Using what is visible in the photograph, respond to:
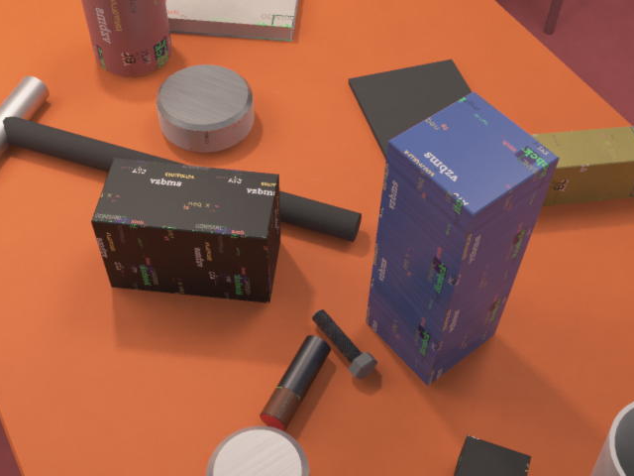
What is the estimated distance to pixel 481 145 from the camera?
47.8cm

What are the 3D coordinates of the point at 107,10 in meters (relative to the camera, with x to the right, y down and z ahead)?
(-0.183, -0.199, 0.734)

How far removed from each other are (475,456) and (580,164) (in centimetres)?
27.4

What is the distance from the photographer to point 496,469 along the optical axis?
20.70 inches

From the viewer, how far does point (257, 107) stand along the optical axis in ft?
2.55

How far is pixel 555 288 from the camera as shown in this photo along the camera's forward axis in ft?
2.17

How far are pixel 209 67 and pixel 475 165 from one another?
1.190 ft

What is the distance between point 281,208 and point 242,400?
0.535ft

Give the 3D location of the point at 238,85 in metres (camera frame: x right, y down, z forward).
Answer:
(-0.070, -0.136, 0.745)

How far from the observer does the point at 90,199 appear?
706mm

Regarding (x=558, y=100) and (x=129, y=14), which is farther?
(x=558, y=100)

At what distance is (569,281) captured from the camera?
66.4cm

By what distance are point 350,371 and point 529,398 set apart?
133mm

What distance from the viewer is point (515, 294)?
2.152 ft

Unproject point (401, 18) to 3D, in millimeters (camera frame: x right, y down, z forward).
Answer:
(89, -230, 865)

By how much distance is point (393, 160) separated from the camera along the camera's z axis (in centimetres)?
48.5

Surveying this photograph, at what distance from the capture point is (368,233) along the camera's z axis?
0.69 m

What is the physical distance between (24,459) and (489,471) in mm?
310

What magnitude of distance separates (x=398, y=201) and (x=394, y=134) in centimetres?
25.9
